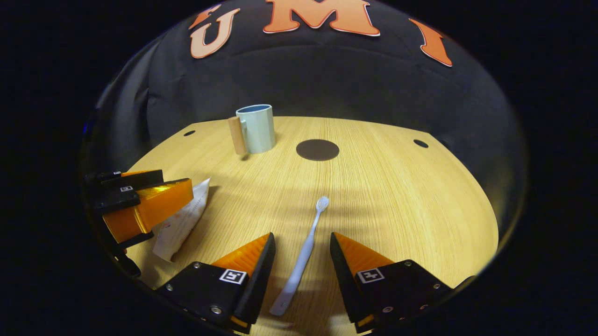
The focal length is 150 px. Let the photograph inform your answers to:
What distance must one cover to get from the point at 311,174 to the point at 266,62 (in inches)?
17.90

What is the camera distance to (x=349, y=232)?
16.6 centimetres

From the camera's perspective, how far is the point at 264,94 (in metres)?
0.467

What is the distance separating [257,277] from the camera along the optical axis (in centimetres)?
7.1

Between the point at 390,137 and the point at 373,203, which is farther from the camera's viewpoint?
the point at 390,137

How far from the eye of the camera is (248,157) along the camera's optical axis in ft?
1.009

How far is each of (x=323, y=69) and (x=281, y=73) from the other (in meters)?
0.138

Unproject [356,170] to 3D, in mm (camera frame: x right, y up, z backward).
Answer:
(103, 6, -265)

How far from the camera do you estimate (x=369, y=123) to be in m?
0.467

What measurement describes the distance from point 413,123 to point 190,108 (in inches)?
39.11

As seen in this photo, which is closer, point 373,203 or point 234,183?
point 373,203

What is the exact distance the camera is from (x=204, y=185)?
201 mm

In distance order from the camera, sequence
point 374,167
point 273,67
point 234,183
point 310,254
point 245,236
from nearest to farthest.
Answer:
point 310,254 → point 245,236 → point 234,183 → point 374,167 → point 273,67

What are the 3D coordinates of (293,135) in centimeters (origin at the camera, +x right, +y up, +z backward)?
(-2.0, 11.2, -38.5)

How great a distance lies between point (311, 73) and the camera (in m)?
0.377

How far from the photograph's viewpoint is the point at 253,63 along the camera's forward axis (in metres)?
0.363

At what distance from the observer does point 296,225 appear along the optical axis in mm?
179

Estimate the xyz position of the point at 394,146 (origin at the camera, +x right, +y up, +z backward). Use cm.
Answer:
(25.2, 8.1, -34.1)

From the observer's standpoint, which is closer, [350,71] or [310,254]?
[310,254]

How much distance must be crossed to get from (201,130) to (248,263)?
602mm

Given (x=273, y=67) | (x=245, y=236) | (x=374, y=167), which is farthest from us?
(x=273, y=67)

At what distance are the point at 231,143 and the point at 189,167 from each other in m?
0.137

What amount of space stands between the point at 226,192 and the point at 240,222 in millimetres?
73
